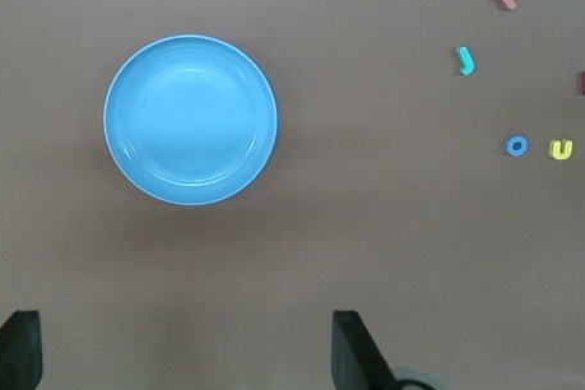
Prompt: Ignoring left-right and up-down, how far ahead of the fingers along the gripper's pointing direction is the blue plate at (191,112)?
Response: 16.6 inches

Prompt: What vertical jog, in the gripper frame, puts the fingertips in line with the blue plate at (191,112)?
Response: 2.0 inches up

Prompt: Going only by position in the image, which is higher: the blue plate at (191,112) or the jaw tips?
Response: the blue plate at (191,112)

